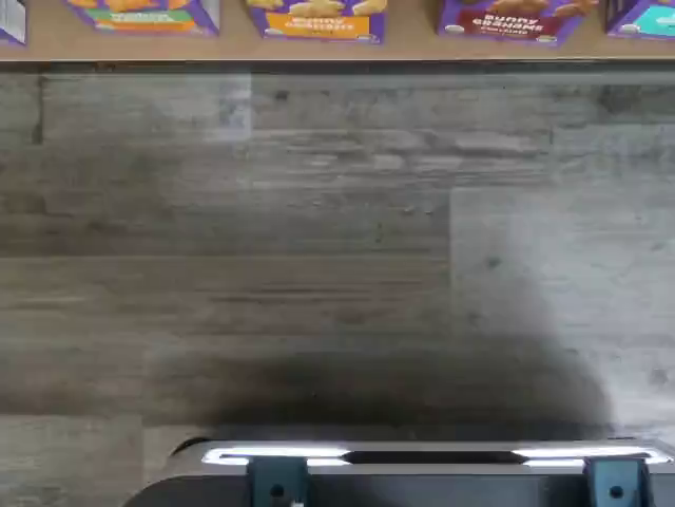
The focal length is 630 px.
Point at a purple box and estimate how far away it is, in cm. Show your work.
Position in the image: (331, 20)
Edge pixels: (253, 22), (384, 22)
Apparent size = 384 − 253 = 131 px
Physical size ≈ 13.7 cm
Depth = focal length × physical size ÷ apparent size = 630 × 13.7 ÷ 131 = 65.9 cm
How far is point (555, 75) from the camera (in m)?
0.786
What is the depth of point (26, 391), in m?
0.804
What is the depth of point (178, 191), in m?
0.798
